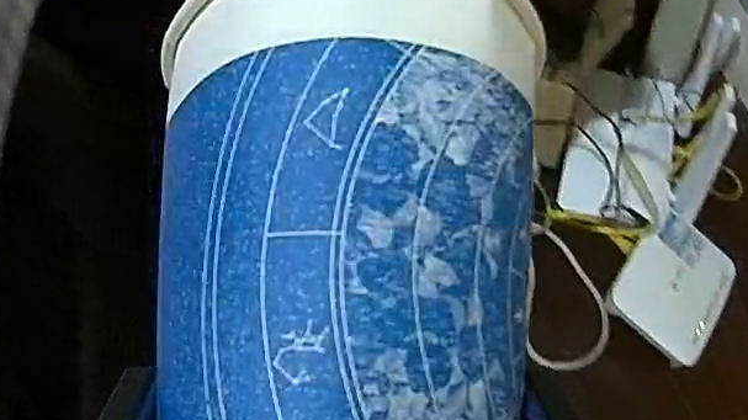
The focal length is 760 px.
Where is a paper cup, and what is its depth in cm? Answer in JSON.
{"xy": [350, 83], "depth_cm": 10.1}
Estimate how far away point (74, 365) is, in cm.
60.6
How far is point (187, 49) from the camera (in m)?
0.113
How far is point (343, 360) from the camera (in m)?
0.090
